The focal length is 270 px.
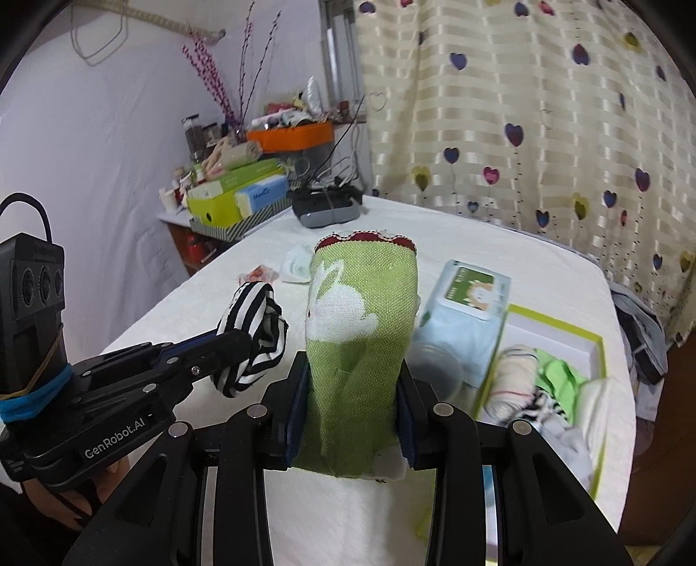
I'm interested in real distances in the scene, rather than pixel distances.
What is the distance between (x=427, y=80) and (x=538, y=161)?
0.342 meters

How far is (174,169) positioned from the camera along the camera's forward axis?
92.0cm

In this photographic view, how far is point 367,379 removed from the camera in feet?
0.314

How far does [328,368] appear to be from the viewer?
101 millimetres

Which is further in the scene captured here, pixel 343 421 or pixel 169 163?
pixel 169 163

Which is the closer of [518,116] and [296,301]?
[296,301]

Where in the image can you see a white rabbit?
(361, 314)

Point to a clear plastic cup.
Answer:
[435,370]

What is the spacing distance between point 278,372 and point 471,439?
10.33 inches

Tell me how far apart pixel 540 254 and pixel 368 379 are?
502 mm

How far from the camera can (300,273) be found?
1.309ft

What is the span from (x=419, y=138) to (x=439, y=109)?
4.09 inches

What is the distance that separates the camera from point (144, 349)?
0.431 ft

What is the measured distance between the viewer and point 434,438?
0.230 feet

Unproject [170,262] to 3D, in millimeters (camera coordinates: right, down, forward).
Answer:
(-838, -142, 1078)

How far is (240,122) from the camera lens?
865 millimetres

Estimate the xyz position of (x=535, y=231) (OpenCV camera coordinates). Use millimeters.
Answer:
(508, -163, 577)

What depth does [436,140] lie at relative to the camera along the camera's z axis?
592 millimetres

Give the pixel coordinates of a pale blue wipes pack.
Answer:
(470, 314)

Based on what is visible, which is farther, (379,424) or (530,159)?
(530,159)
